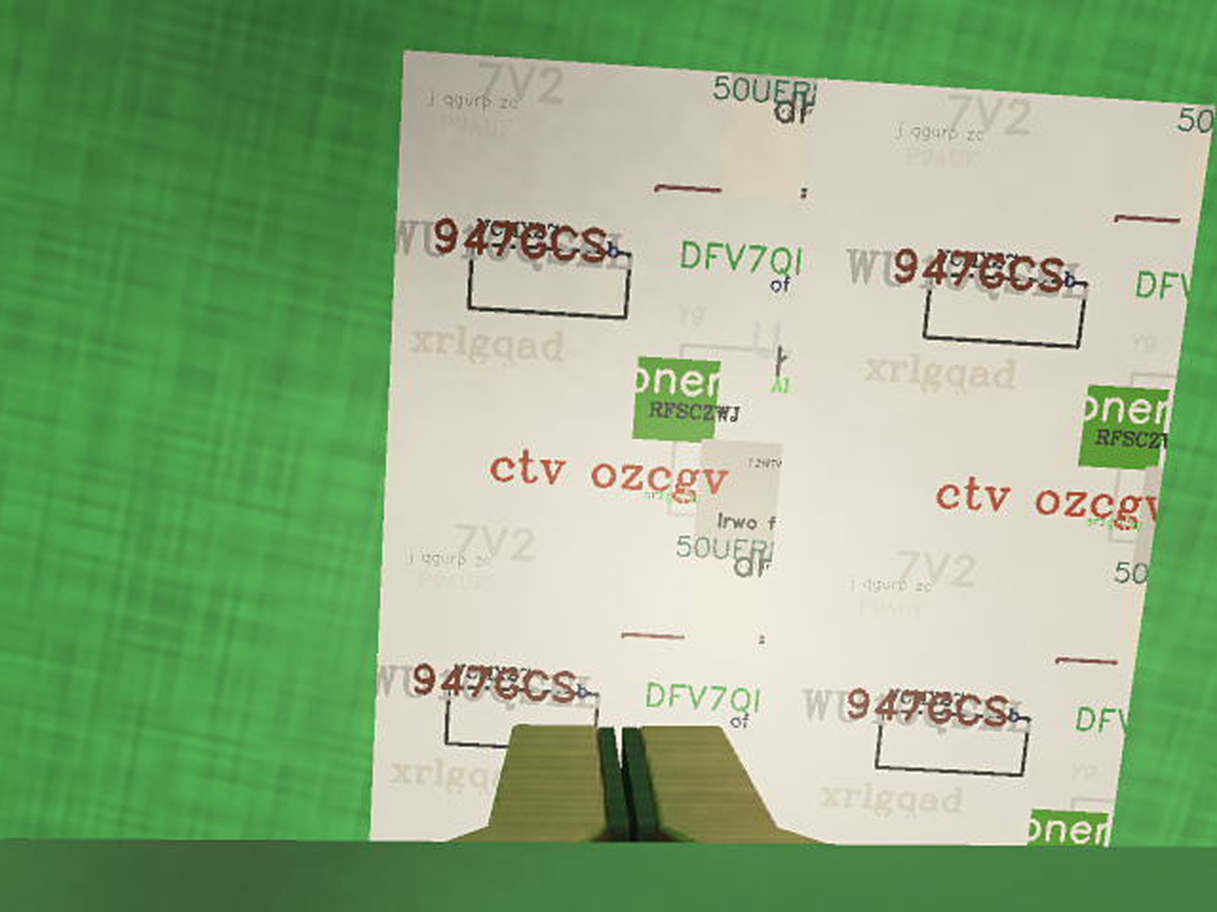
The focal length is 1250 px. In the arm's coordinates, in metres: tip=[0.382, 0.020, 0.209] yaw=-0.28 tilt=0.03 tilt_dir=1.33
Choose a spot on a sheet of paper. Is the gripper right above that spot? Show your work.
Sheet of paper: at (778, 436)
Spot straight below the gripper: (571, 477)
Error right in the picture ≈ 0.056 m
Error up in the picture ≈ 0.012 m
Picture right, in the arm's axes = (cos(yaw), sin(yaw)) = (cos(-0.28), sin(-0.28)) = (0.961, -0.276)
Picture up, in the arm's axes = (-sin(yaw), cos(yaw)) = (0.276, 0.961)
Move = error right * picture right + error up * picture up = 0.056 * (0.961, -0.276) + 0.012 * (0.276, 0.961) = (0.057, -0.004) m
New position = tip + move = (0.382, 0.020) + (0.057, -0.004) = (0.439, 0.016) m
Length of the move = sqrt(0.057^2 + (-0.004)^2) = 0.057 m
Lined up (within 0.02 m)? 0.057 >= 0.02, so no
